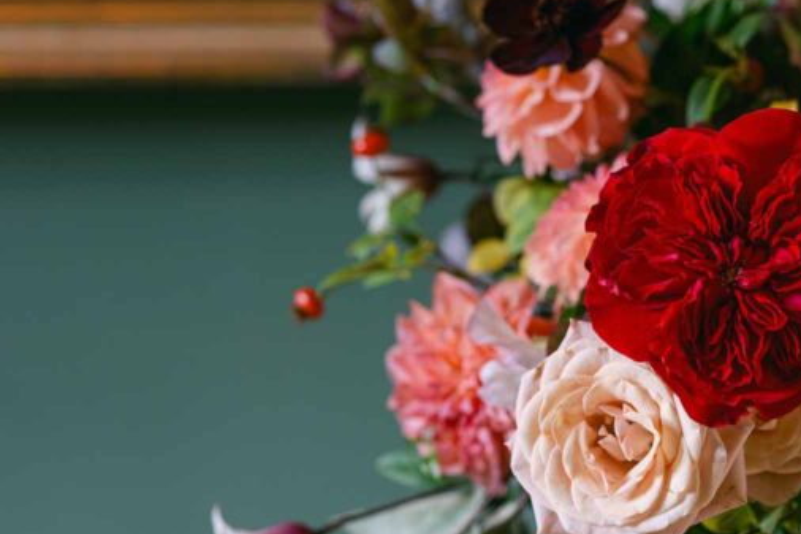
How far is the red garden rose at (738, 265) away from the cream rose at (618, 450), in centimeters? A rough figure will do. approximately 8 cm
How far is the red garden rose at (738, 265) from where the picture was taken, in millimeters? approximately 851 mm
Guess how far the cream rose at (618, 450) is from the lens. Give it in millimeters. approximately 881 mm
